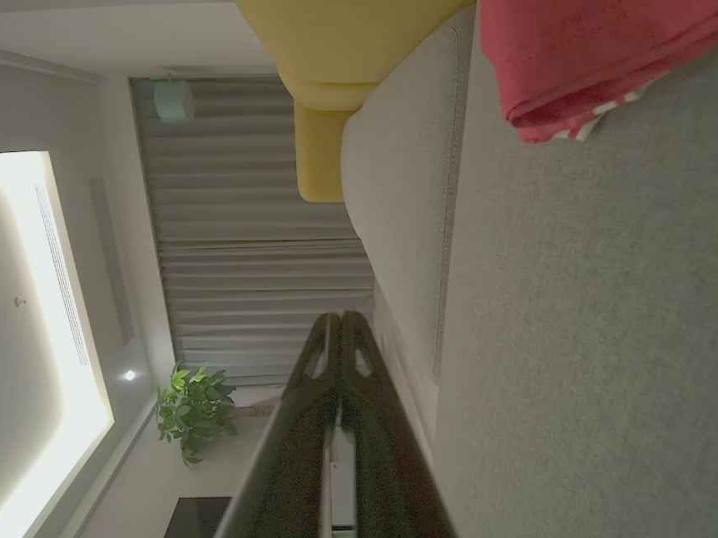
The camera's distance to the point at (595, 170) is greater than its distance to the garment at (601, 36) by 2.2 inches.
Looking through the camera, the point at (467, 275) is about 13.3 inches away.
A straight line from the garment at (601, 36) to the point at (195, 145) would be 143.6 inches long.
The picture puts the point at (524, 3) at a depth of 5.4 inches.
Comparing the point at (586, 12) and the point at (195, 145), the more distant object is the point at (195, 145).
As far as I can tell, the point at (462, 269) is 13.9 inches from the camera.
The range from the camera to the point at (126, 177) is 131.7 inches.
